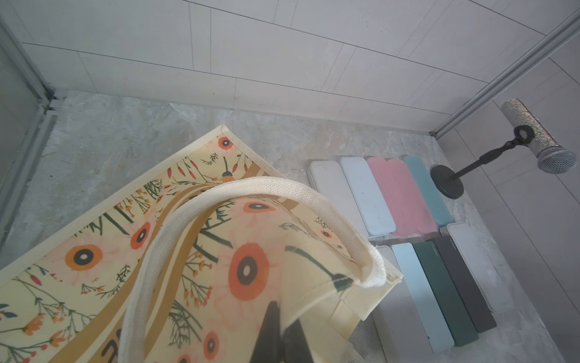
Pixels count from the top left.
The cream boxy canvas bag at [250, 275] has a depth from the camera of 12 centimetres.
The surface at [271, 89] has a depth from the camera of 54 centimetres.
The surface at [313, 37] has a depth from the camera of 46 centimetres.
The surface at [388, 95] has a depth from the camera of 64 centimetres.
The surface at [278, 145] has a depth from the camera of 53 centimetres.
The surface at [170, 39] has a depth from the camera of 40 centimetres.
